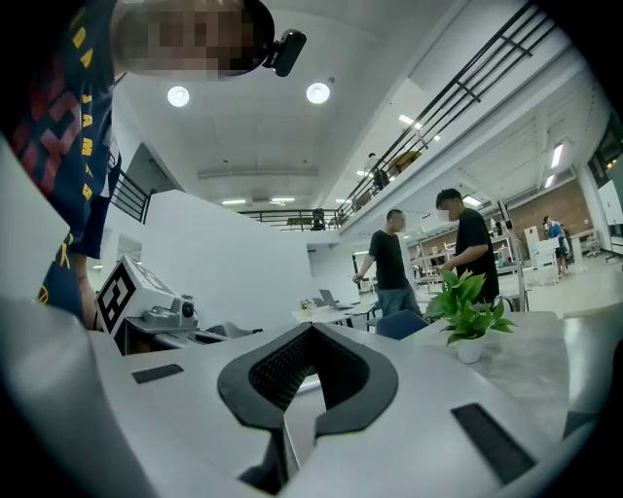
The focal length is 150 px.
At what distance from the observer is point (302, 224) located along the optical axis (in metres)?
5.594

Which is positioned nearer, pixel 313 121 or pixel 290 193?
pixel 313 121

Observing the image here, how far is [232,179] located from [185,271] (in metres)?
5.134

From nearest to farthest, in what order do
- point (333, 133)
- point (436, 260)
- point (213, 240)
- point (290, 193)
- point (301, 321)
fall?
point (301, 321) < point (213, 240) < point (333, 133) < point (436, 260) < point (290, 193)

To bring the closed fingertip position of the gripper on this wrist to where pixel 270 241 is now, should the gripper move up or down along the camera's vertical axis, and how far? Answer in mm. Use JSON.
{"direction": "up", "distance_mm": 229}

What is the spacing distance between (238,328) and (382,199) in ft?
11.817

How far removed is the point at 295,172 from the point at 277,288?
5.804m

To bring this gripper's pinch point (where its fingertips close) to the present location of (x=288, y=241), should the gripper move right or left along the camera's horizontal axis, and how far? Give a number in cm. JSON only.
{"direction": "left", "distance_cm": 51.0}

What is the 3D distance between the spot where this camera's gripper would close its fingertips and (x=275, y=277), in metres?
3.081

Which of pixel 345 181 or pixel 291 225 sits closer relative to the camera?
pixel 291 225

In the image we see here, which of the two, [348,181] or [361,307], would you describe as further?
[348,181]

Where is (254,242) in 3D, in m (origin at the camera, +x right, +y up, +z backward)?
(-1.225, 0.151, -3.060)

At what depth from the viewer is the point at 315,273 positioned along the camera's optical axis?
594.9 cm

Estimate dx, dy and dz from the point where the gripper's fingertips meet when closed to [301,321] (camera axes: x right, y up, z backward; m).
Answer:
(-0.085, -0.612, -1.173)

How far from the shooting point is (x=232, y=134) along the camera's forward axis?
4087 mm

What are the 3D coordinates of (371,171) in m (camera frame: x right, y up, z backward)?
(1.611, 2.095, -3.513)

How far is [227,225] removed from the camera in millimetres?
2942

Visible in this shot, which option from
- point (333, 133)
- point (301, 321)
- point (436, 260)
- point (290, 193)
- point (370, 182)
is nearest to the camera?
point (301, 321)

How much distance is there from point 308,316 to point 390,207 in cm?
291.7

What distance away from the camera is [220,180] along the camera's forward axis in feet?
18.906

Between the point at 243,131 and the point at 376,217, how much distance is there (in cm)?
528.3

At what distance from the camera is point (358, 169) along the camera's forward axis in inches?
238.62

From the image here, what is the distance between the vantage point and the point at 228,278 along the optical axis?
2.735 m

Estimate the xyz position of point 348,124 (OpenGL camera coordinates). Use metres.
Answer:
(1.199, 3.970, -3.769)

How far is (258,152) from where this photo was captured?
5119 mm

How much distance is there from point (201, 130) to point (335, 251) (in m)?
7.007

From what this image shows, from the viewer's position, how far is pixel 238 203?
7.258m
